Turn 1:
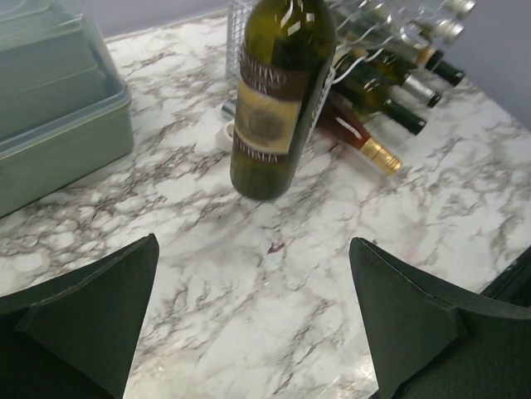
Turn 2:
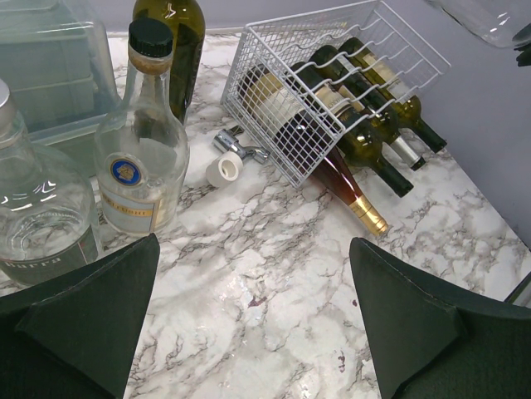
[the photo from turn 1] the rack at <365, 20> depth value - 0.460 metres
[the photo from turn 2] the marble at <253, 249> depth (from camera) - 0.448 metres
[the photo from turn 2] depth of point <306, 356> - 0.402 metres
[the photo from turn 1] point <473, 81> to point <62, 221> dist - 0.849 metres
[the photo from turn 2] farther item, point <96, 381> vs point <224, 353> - point <224, 353>
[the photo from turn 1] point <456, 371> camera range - 0.067 metres
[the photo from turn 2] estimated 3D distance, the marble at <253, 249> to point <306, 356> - 0.151 metres
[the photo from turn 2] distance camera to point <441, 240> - 0.589 metres
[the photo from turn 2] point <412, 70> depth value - 0.678 metres
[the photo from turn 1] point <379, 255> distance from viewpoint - 0.116 metres
